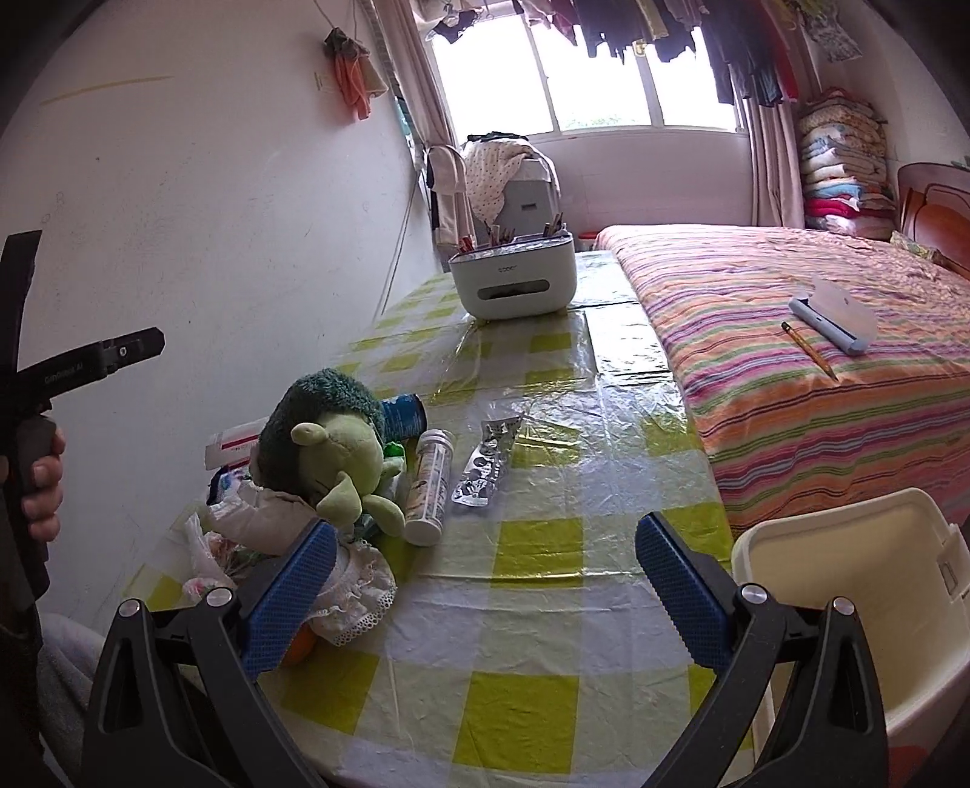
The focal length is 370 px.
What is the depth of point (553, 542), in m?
0.232
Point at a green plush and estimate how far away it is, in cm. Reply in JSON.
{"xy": [331, 452], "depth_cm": 22.0}
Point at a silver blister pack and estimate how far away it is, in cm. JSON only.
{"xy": [488, 464], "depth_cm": 30.8}
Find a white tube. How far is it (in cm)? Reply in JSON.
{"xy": [431, 485], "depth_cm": 26.8}
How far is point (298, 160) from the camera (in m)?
0.783
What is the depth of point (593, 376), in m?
0.401
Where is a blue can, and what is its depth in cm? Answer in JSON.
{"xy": [404, 416], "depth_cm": 35.2}
